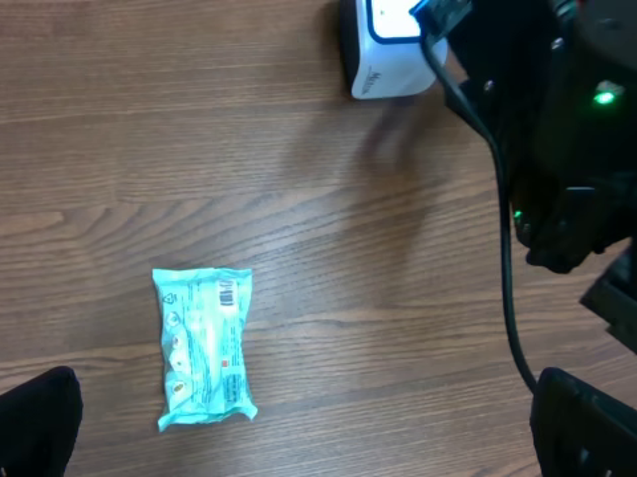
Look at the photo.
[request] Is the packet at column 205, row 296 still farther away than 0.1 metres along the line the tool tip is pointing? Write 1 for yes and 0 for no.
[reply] 1
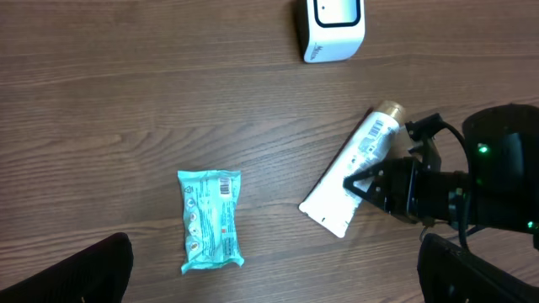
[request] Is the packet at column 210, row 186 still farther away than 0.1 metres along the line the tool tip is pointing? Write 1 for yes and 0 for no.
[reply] 1
